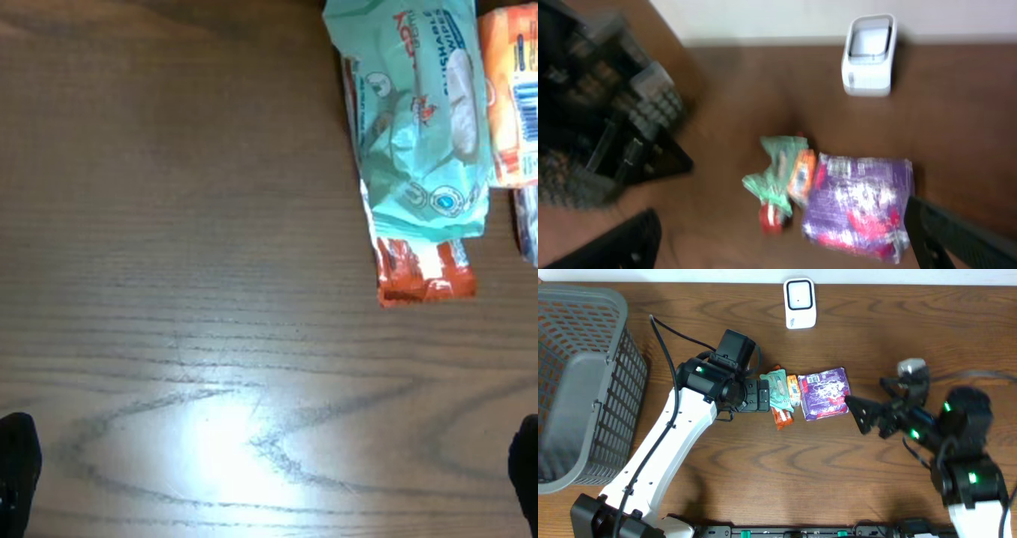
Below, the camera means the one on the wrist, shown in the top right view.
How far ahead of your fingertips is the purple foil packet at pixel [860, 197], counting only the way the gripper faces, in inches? about 6.7 in
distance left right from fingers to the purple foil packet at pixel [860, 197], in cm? right 10.4 cm
